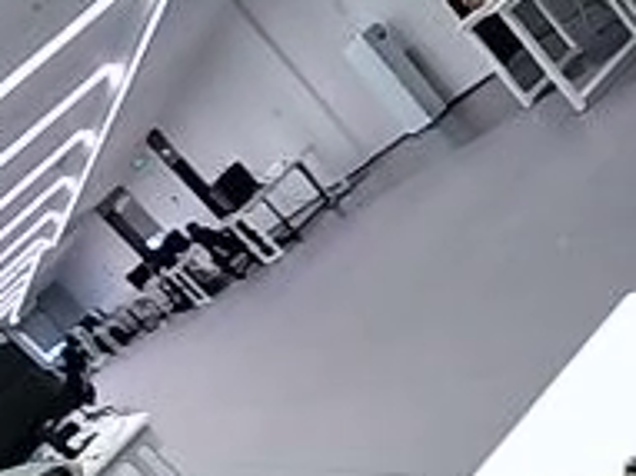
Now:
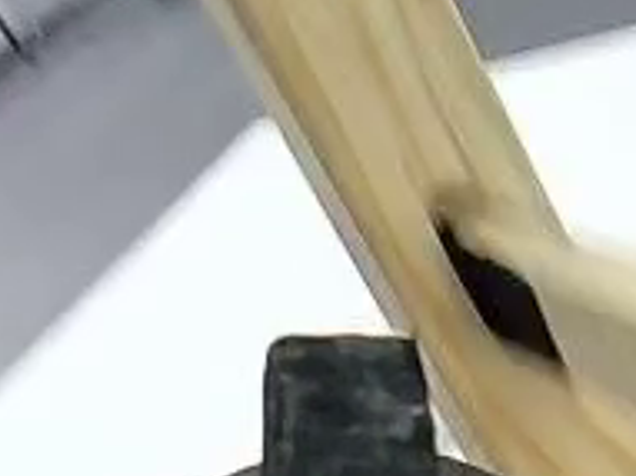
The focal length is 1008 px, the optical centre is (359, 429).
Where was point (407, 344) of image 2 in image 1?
moved
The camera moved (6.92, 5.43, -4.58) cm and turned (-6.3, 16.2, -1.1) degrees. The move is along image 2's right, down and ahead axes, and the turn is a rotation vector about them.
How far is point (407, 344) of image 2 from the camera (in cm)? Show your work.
Match in image 1: it moved, so can't triangulate
Depth: about 9.2 cm
